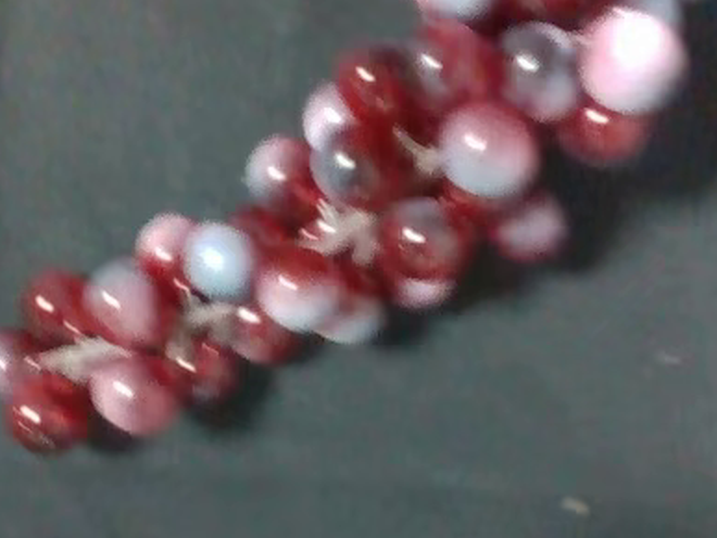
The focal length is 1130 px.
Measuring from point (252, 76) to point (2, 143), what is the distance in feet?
0.23

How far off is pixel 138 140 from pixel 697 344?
0.499 ft

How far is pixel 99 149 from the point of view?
0.30 m

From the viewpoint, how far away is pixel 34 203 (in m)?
0.30

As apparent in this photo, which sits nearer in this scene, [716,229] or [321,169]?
[321,169]

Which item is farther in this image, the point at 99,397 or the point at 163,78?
the point at 163,78

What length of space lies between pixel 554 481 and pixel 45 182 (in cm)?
15.3

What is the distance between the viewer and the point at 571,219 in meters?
0.29

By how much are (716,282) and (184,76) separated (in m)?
0.14

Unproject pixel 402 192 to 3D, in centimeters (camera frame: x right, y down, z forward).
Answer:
(1.0, -1.7, 25.5)

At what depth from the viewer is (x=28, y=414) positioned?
265 millimetres

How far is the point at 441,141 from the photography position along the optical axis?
0.24 m

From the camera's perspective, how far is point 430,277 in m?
0.26

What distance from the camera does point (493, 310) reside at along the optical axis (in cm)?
29.0

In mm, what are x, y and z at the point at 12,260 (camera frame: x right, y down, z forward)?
(-92, -2, 297)

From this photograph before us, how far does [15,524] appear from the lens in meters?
0.30

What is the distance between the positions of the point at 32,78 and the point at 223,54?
0.05 metres

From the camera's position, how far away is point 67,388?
10.54 inches

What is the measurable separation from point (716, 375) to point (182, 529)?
0.467 feet

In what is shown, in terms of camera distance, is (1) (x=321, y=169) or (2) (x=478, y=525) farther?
(2) (x=478, y=525)

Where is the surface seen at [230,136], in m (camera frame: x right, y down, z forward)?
(-0.033, -0.034, 0.294)
